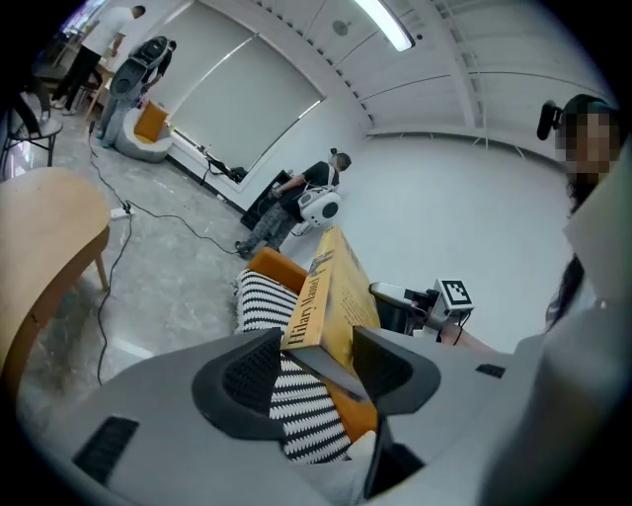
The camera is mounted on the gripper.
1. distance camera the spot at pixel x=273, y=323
75.4 cm.
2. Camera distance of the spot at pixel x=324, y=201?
133.7 cm.
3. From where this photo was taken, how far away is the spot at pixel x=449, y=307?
17.2 cm.
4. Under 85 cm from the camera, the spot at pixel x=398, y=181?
No.
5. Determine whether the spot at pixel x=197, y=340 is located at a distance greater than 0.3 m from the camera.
Yes.
